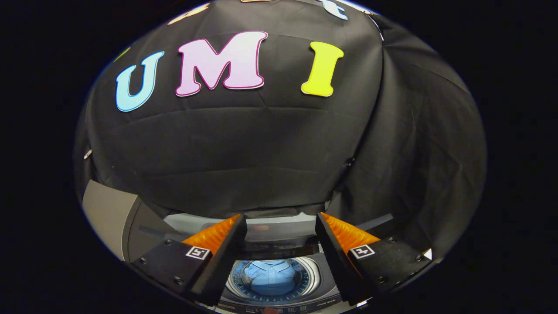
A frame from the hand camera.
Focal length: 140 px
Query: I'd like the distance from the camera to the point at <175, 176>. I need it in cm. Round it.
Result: 57
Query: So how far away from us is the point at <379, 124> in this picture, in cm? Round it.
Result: 58
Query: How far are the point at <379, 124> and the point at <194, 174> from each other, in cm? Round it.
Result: 97
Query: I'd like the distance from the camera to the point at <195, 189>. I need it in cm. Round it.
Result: 66
